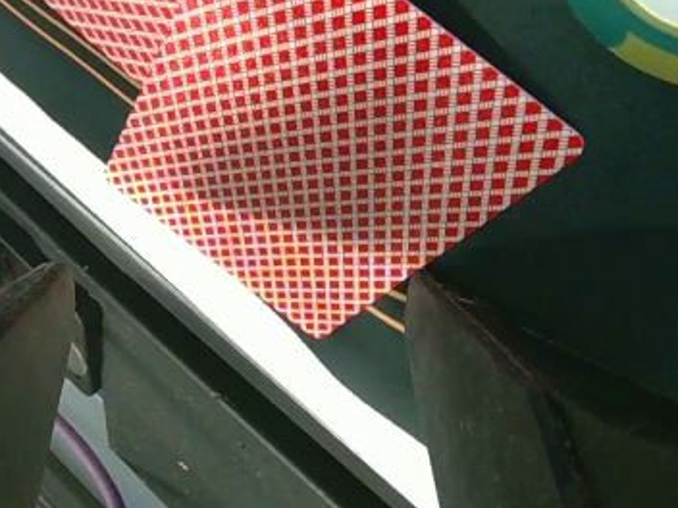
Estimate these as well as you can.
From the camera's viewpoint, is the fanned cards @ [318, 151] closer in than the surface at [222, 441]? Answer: yes
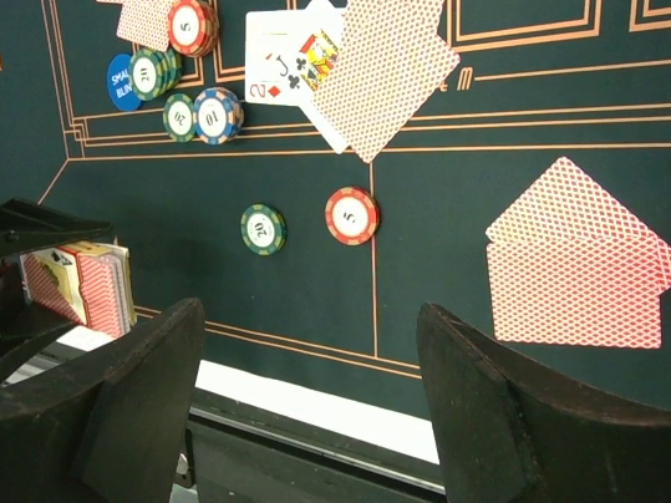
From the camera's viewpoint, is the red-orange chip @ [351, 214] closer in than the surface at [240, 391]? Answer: yes
